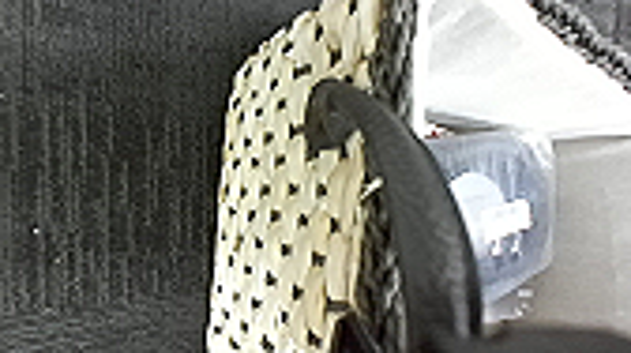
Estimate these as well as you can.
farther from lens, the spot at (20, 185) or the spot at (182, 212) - The spot at (182, 212).
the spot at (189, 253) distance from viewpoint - 292 millimeters.
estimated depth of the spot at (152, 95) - 267 millimeters.
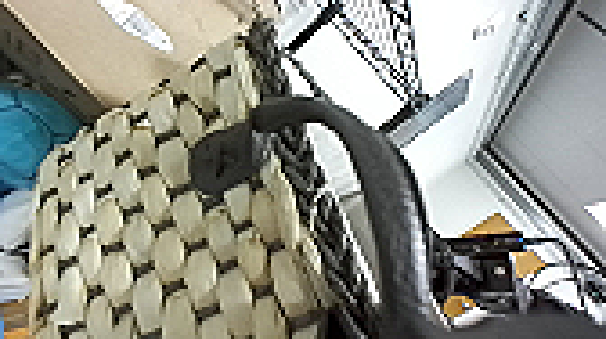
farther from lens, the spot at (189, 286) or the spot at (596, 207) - The spot at (596, 207).
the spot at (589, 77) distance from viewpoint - 1764 millimeters.
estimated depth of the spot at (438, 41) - 1228 millimeters.
